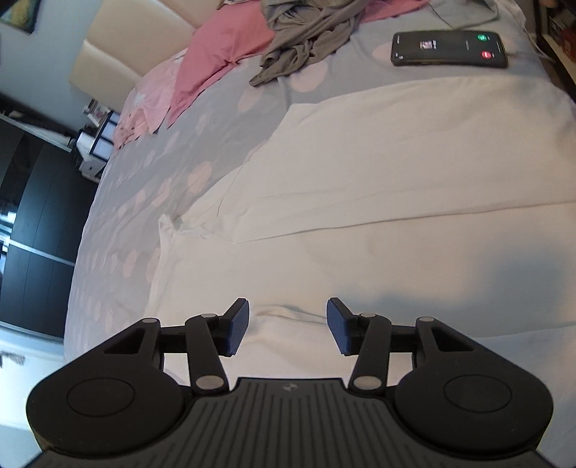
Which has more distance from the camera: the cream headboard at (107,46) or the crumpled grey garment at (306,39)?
The cream headboard
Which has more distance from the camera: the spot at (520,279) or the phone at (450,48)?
The phone at (450,48)
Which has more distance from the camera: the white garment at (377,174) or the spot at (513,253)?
The white garment at (377,174)
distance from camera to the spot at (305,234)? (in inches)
11.1 in
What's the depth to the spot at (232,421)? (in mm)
47 mm
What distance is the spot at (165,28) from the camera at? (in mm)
760 mm
